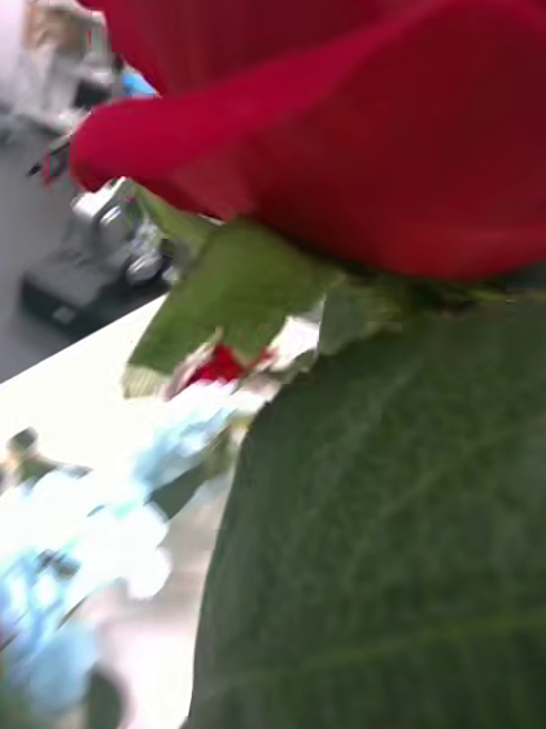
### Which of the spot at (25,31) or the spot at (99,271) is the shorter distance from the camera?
The spot at (99,271).

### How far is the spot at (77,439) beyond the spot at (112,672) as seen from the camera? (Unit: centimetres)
21.1cm.

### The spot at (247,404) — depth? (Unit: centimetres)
54.9cm.

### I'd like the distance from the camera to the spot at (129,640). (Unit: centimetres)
40.7cm.

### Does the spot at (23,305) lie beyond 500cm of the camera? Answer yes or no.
No.

